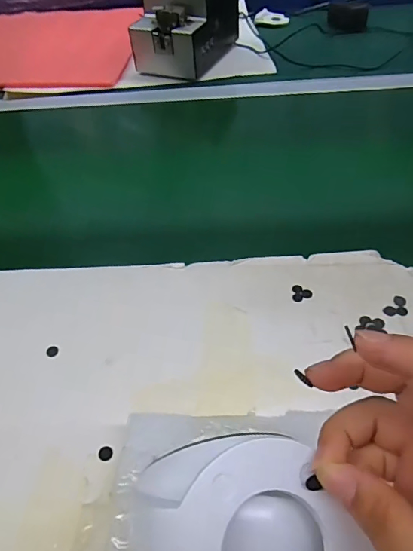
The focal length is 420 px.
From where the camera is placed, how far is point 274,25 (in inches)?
34.74

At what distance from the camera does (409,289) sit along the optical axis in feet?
1.308

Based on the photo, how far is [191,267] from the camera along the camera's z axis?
1.397 ft

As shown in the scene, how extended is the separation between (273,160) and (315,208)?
18.2 centimetres

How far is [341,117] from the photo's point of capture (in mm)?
1079

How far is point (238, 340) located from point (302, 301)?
7.5cm

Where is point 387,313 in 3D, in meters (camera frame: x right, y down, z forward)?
(0.162, 0.034, 0.384)

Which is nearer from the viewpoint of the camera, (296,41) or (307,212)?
(296,41)

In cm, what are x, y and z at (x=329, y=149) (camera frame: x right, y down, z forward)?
(32.8, -33.6, 113.2)

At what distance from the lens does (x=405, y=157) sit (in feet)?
3.337

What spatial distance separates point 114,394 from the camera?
13.75 inches

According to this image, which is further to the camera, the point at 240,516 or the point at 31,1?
the point at 31,1

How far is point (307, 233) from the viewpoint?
1.244m

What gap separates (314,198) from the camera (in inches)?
47.45

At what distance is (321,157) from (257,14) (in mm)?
409

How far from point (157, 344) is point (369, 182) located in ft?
2.971

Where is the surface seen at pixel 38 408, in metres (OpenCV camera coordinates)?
(-0.140, 0.110, 0.346)

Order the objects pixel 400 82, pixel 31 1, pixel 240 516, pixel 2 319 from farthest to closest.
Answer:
1. pixel 31 1
2. pixel 400 82
3. pixel 2 319
4. pixel 240 516

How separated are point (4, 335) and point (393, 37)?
0.810 m

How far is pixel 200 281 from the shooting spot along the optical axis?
0.412m

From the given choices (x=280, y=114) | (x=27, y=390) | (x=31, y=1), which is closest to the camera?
(x=27, y=390)

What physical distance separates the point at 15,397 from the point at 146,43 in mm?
616

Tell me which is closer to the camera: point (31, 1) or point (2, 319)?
point (2, 319)
